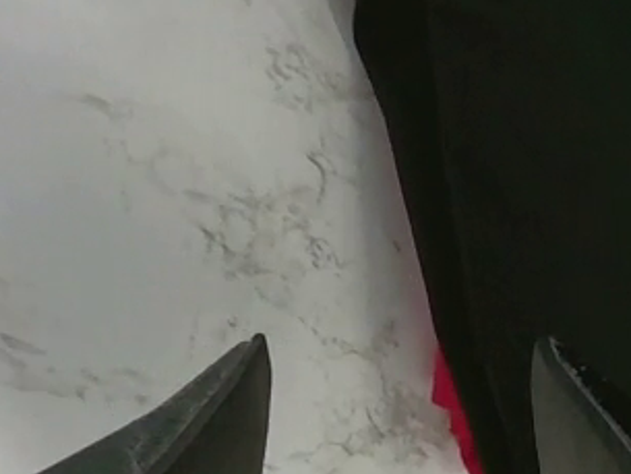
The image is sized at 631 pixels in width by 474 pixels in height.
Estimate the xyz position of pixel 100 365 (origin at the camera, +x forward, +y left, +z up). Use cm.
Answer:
(20.2, 5.2, -3.1)

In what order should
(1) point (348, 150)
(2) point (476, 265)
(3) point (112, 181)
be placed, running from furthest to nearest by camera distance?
(1) point (348, 150)
(3) point (112, 181)
(2) point (476, 265)

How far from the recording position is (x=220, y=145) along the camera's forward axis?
21.7 cm

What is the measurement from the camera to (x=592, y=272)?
0.196 m

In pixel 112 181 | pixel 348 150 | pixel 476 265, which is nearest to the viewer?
pixel 476 265

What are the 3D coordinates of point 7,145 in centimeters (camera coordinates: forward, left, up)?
(19.8, 7.1, 2.1)

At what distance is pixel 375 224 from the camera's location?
23.1 centimetres

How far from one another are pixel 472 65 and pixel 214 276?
0.278ft

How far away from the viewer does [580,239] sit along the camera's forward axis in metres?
0.196

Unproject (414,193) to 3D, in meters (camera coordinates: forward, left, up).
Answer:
(0.212, -0.026, 0.011)

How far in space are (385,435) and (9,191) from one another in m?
0.117

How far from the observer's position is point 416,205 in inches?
8.32

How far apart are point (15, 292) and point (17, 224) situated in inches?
0.63

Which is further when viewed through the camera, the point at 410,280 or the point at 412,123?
the point at 410,280

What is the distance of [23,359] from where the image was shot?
0.645ft

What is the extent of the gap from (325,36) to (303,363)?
0.091 m

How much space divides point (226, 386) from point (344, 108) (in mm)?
125

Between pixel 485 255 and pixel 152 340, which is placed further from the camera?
pixel 152 340

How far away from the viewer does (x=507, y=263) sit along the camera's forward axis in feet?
0.620

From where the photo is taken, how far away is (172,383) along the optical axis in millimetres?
208

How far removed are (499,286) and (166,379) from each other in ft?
0.283

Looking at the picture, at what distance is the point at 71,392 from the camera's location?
0.200 meters

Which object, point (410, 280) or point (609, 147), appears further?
point (410, 280)
